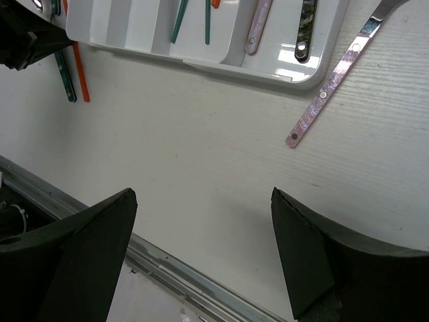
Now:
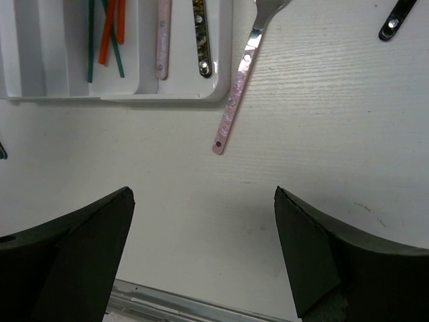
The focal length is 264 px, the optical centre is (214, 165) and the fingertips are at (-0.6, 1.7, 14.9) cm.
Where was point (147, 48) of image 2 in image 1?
[244, 17]
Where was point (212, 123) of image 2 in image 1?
[293, 113]
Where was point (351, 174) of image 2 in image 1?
out of view
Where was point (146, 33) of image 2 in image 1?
[247, 0]
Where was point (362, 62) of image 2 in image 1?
out of view
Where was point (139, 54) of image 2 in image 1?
[235, 23]
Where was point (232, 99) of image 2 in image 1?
[324, 91]
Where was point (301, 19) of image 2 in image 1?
out of view
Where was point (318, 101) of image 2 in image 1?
[427, 115]
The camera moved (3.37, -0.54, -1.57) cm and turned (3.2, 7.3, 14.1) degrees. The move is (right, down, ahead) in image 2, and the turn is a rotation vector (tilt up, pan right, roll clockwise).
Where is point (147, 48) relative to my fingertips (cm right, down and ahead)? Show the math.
In image 1: (244, 17)
Lens distortion: small
With the camera's turn undone = (244, 17) rotated by (-3.2, -7.3, -14.1) degrees = (176, 37)
Shift in x = 176 - 147 = 29 px
Pixels from centre = 176 - 214 = -38 px
Depth = (focal length × move right - pixels from centre × move ahead) / shift = (264 × 3.37 - (-38) × (-1.57)) / 29 = (889.68 - 59.66) / 29 = 830.02 / 29 = 28.6 cm
Right of the camera = (x - centre x) × depth / focal length = (147 - 214) × 28.6 / 264 = -7.3 cm
Down from the camera = (y - centre y) × depth / focal length = (48 - 165) × 28.6 / 264 = -12.7 cm
Offset = (right, down, depth) - fingertips = (-7.3, -12.7, 28.6) - (-0.6, 1.7, 14.9) = (-6.7, -14.4, 13.7) cm
If I closed now, would that point be between the fingertips? no
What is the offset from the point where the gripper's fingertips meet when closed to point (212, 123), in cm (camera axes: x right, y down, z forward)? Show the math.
In image 1: (293, 113)
Lens distortion: small
With the camera's turn undone = (293, 113) rotated by (-3.2, -7.3, -14.1) degrees = (245, 116)
Shift in x = 245 - 212 = 33 px
Pixels from centre = 245 - 214 = 31 px
Depth = (focal length × move right - pixels from centre × move ahead) / shift = (264 × 3.37 - 31 × (-1.57)) / 33 = (889.68 - (-48.67)) / 33 = 938.35 / 33 = 28.4 cm
Right of the camera = (x - centre x) × depth / focal length = (212 - 214) × 28.4 / 264 = -0.2 cm
Down from the camera = (y - centre y) × depth / focal length = (123 - 165) × 28.4 / 264 = -4.5 cm
Offset = (right, down, depth) - fingertips = (-0.2, -4.5, 28.4) - (-0.6, 1.7, 14.9) = (0.4, -6.2, 13.5) cm
If I closed now, would that point be between the fingertips? no
